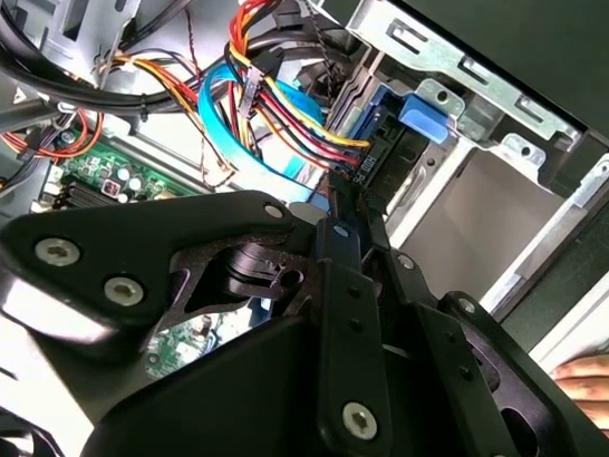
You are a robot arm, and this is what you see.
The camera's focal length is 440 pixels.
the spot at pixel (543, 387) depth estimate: 0.10 meters
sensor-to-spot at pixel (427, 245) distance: 0.30 meters
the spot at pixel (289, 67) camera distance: 0.30 meters
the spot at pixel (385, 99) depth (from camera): 0.16 meters
